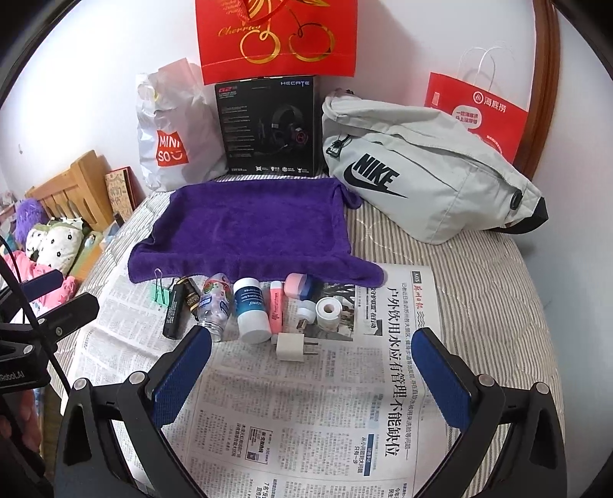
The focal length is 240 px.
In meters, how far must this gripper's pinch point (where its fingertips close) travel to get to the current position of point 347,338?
0.152

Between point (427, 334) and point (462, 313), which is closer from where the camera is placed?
point (427, 334)

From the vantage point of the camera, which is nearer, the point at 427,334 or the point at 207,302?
the point at 427,334

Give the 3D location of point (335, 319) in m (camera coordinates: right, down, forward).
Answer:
(0.026, 0.065, 0.254)

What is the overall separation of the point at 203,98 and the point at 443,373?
0.578m

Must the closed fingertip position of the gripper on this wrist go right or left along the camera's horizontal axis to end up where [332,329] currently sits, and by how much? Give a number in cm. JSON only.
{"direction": "right", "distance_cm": 2.3}

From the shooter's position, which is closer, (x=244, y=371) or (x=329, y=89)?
(x=244, y=371)

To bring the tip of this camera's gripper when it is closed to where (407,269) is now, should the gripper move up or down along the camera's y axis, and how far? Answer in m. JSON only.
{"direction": "up", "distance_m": 0.023}

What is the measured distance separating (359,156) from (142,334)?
0.455 m

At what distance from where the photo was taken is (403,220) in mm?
372

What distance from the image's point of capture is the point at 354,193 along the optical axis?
0.447 meters

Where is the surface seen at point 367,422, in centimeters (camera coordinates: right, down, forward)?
(5.7, 16.5, 19.4)

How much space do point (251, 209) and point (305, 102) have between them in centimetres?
23.7

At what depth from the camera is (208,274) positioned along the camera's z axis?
31.7 cm

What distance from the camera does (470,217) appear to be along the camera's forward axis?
0.294 meters

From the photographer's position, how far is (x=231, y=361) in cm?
24.1

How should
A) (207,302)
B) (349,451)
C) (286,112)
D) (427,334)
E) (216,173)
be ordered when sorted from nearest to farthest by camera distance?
1. (427,334)
2. (349,451)
3. (207,302)
4. (286,112)
5. (216,173)

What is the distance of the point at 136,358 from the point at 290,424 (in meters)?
0.211

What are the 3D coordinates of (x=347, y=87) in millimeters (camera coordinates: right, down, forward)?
(79, -382, 415)

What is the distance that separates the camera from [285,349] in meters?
0.231

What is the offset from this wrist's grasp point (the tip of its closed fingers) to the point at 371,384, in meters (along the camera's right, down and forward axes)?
(0.061, 0.093, 0.087)

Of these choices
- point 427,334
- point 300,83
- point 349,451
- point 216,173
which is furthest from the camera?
point 216,173

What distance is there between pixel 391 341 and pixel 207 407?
0.223m

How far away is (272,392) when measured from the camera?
0.712ft

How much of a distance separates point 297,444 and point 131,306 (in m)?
0.307

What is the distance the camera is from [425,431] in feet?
0.593

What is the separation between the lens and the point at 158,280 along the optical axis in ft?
1.048
